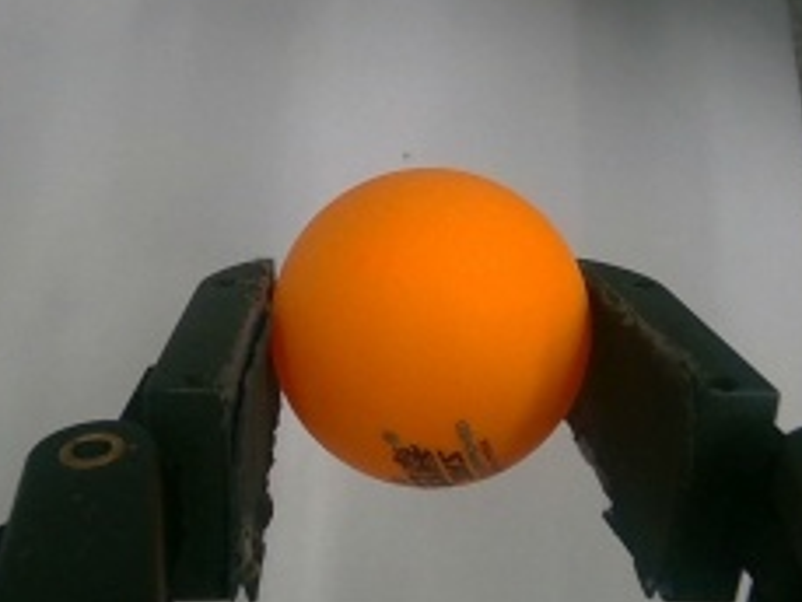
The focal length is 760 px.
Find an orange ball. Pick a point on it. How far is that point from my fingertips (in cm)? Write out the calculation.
Where the fingertips would meet: pixel (422, 323), depth ≈ 11.4 cm
Orange ball: pixel (432, 302), depth ≈ 7.1 cm
Ahead = object depth - fingertip depth = 7.1 - 11.4 = -4.3 cm
Right of the fingertips ≈ -0.3 cm
Down from the fingertips ≈ -0.5 cm
Distance = √(ahead² + right² + down²) = √((-4.3)² + (-0.3)² + (-0.5)²) = 4.3 cm
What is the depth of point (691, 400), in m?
0.068
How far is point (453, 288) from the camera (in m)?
0.072
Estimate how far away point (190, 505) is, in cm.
7.0
